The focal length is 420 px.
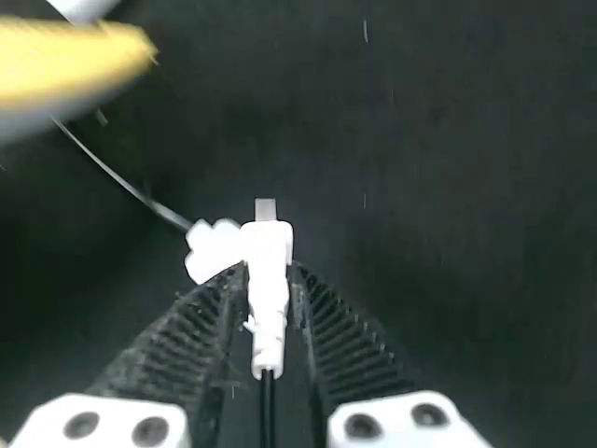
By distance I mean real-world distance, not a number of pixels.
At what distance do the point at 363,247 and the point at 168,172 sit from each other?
0.09 m

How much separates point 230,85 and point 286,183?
0.05m

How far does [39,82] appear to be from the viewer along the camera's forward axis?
10.2 cm

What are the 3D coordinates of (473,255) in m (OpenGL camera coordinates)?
(0.084, -0.017, -0.198)

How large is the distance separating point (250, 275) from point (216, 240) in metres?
0.06

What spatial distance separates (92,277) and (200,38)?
0.12 meters

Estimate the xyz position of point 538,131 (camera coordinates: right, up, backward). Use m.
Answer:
(0.113, 0.040, -0.196)

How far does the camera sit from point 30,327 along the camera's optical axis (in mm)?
189

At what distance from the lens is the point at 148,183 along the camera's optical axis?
18.7 cm

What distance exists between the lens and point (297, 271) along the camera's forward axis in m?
0.12

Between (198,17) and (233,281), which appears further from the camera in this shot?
(198,17)

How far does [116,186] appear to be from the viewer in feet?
0.61

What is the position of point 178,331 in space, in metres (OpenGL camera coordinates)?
(-0.026, -0.026, -0.097)

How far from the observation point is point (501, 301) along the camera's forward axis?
0.20 metres

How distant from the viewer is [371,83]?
7.47 inches

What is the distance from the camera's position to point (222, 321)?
10.2cm

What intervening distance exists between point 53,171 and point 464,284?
7.52 inches

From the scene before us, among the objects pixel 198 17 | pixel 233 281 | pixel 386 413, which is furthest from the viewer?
pixel 198 17

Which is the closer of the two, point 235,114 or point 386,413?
point 386,413

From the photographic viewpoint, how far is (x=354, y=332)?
0.10 metres

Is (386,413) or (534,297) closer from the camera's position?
(386,413)

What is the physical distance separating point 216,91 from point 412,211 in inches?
4.06

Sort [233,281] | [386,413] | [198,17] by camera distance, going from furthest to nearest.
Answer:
1. [198,17]
2. [233,281]
3. [386,413]
